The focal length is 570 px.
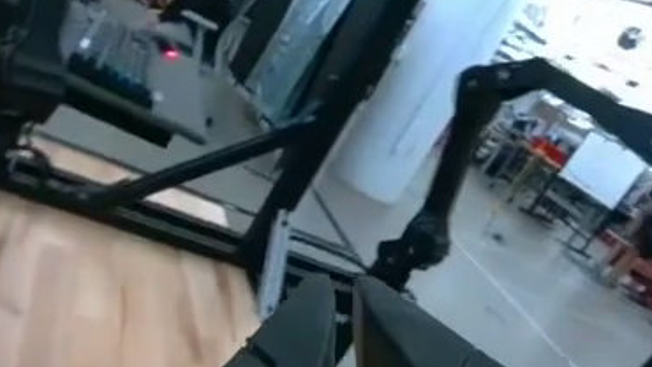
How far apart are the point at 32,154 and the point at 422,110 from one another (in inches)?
156.27

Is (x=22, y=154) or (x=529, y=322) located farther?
(x=529, y=322)

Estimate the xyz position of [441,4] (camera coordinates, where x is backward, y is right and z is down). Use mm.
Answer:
(-4302, 843, -1317)

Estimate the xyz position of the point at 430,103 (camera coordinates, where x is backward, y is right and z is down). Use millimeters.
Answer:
(-4448, 793, -610)

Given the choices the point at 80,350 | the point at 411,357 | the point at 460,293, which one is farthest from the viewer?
the point at 460,293

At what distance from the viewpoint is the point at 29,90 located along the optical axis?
0.58m

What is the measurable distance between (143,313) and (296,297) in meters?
0.56

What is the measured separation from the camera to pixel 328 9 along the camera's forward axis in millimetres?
3767

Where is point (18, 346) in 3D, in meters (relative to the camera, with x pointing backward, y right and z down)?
(-0.465, -0.263, 0.139)

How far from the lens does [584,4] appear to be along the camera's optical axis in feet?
15.78

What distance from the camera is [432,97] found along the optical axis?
4.44 metres

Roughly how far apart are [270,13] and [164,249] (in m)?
3.35

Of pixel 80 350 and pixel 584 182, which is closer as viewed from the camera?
pixel 80 350

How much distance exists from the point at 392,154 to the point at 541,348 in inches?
69.63

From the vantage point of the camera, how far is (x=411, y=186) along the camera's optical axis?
490.2 cm

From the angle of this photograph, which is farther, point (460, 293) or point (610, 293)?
point (610, 293)

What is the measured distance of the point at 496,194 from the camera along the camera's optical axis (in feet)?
18.25

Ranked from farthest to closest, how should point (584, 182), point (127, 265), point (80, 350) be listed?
point (584, 182)
point (127, 265)
point (80, 350)

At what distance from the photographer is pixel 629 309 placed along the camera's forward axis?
5.39 m

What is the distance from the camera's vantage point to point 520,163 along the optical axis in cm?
545.7

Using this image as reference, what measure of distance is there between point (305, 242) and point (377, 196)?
3.76m

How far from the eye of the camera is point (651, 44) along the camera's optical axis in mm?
4663

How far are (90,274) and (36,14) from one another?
278mm
